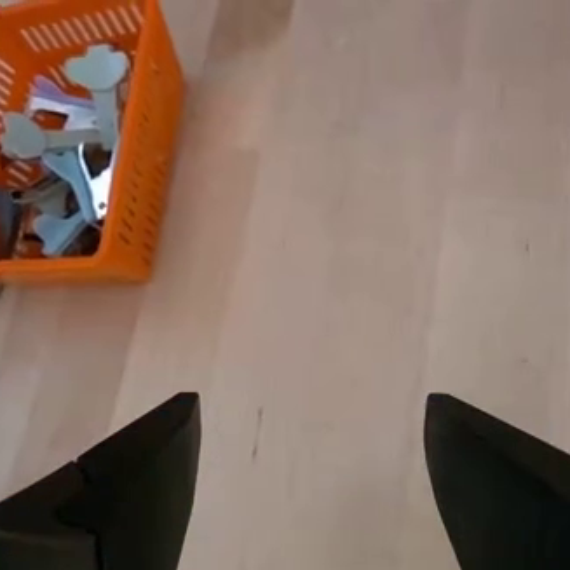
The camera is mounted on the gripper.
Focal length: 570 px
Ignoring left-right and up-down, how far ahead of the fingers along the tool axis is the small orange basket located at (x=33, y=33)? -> 251 millimeters.
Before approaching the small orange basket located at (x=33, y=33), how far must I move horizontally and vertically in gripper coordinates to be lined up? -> 136 millimeters to the left, 99 millimeters up.
